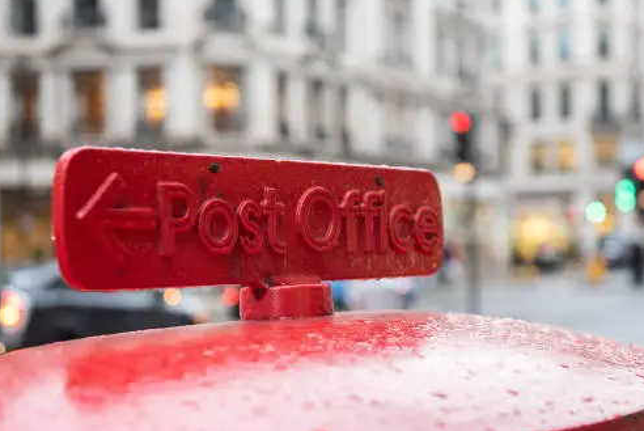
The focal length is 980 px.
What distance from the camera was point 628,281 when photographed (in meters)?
32.5

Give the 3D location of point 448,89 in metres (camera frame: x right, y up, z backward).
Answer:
(5.38, 5.35, -41.60)

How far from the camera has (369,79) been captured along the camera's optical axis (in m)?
36.4

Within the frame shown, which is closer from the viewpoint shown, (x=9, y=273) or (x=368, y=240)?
(x=368, y=240)

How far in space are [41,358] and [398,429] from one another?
68 centimetres

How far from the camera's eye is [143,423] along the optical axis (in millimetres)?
1190

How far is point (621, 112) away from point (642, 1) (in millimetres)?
7769

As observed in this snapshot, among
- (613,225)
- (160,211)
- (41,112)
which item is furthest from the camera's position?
(613,225)

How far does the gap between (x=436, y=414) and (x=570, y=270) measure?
156ft

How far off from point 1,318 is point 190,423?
10.8 m

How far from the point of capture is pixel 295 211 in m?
1.91

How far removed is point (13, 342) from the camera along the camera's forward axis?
37.2 ft

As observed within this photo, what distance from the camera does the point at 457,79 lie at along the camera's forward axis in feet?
141

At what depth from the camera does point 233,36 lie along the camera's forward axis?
3068cm

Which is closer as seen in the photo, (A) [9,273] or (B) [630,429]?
(B) [630,429]

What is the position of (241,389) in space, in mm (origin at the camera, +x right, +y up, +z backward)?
(-109, -236, -1327)

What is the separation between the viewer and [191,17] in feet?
101

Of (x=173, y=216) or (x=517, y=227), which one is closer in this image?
(x=173, y=216)

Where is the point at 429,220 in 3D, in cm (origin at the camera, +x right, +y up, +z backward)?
(25, -1, -224)

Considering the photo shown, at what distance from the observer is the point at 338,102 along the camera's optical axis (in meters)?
35.0

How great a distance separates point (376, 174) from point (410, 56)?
38.1 meters

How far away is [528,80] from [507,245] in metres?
18.4

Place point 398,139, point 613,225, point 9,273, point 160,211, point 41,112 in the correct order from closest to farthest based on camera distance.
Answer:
point 160,211, point 9,273, point 41,112, point 398,139, point 613,225
